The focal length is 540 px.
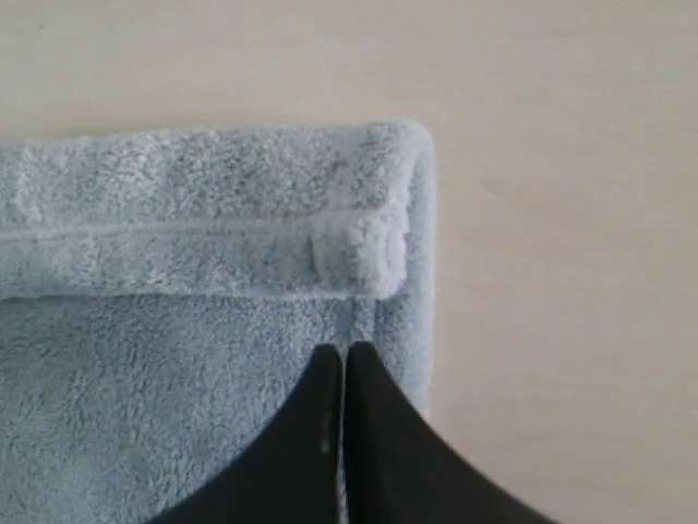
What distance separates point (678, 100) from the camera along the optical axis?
15.2 centimetres

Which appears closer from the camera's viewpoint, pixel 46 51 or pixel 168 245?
pixel 168 245

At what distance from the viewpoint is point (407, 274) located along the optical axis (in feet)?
0.505

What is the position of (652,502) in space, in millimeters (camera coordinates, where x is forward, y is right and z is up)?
(136, 77, -66)

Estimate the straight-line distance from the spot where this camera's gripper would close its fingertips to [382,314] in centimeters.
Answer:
3.7

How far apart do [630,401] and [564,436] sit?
0.063 ft

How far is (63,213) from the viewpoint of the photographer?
16.6 cm

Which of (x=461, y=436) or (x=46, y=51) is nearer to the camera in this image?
(x=461, y=436)

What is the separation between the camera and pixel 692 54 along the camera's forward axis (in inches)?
6.04

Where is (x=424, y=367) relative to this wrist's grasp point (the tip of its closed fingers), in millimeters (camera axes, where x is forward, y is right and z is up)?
(30, 22, -4)

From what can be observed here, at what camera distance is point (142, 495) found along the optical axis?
15.9 cm

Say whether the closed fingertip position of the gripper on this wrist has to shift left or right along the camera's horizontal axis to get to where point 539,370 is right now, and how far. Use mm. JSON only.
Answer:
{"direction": "right", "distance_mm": 53}

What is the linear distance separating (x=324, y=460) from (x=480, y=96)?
0.124 meters

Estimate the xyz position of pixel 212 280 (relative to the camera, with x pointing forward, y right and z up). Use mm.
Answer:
(156, -39, -12)

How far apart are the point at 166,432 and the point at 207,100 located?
0.349 feet

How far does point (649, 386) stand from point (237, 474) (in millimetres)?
118

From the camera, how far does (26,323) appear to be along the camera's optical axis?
0.577 ft

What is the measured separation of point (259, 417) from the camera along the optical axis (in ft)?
0.515

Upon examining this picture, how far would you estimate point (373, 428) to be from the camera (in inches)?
3.24

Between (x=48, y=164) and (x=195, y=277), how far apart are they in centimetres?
6.2

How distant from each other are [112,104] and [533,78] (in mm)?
140

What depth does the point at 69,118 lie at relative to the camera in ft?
0.631

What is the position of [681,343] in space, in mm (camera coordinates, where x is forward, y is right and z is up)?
(141, 87, -27)

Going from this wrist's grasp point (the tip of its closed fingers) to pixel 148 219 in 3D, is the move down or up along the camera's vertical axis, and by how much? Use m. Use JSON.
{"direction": "up", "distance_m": 0.037}
